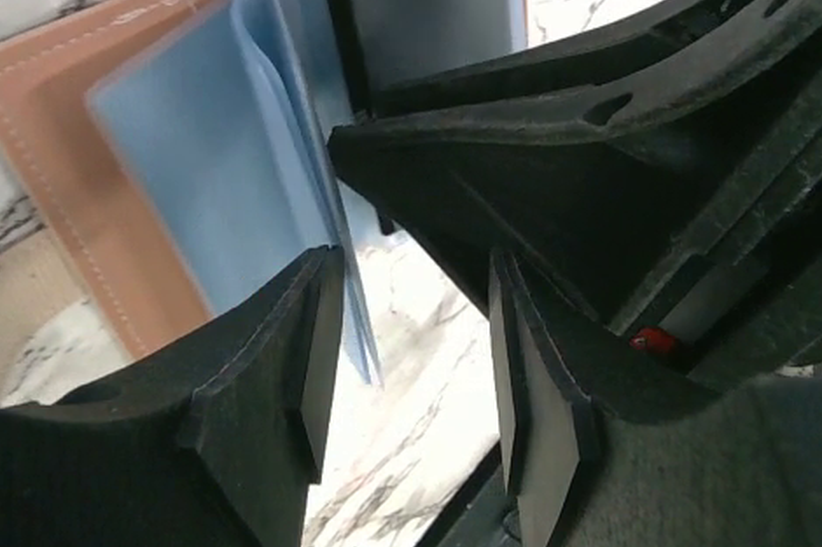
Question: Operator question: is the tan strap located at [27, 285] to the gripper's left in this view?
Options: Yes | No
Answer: Yes

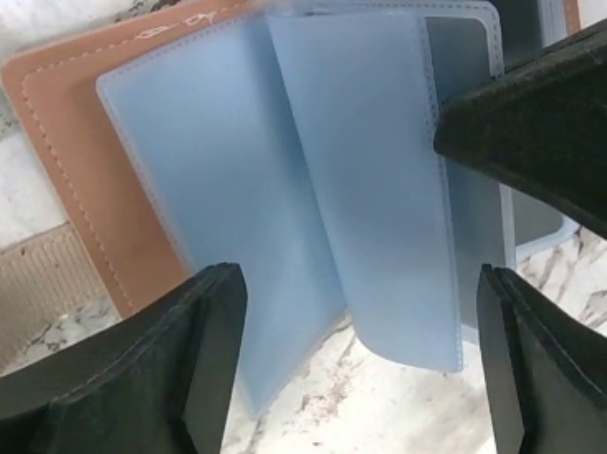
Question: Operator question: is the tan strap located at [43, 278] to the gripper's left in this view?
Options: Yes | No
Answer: Yes

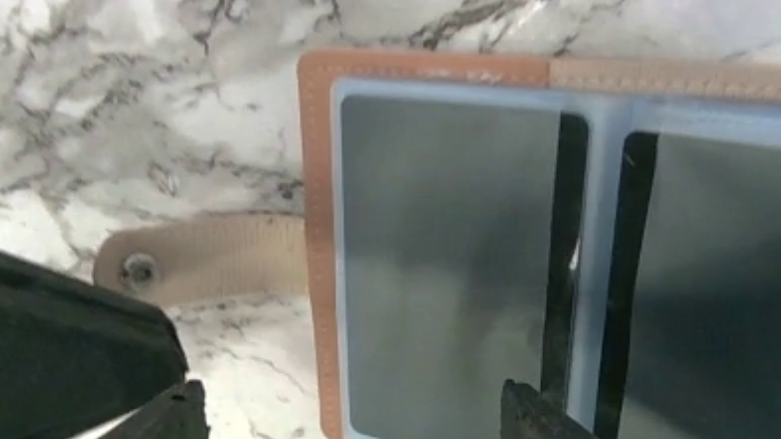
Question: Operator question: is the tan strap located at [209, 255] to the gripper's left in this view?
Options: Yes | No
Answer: Yes

